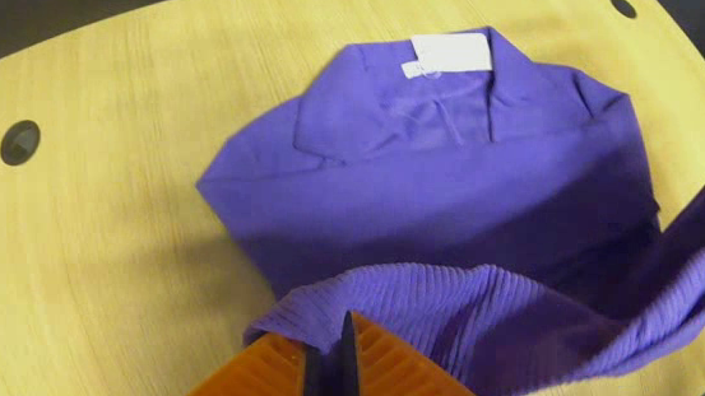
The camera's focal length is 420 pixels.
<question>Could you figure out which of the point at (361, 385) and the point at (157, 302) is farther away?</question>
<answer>The point at (157, 302).</answer>
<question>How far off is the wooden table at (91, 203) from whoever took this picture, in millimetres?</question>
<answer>Approximately 320 mm.</answer>
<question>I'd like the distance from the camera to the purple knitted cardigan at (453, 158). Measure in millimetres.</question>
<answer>Approximately 353 mm.</answer>
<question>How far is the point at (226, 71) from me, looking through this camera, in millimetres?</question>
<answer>Approximately 366 mm.</answer>
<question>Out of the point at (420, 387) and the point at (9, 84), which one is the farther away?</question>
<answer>The point at (9, 84).</answer>
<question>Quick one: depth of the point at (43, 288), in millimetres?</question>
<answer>Approximately 294 mm.</answer>
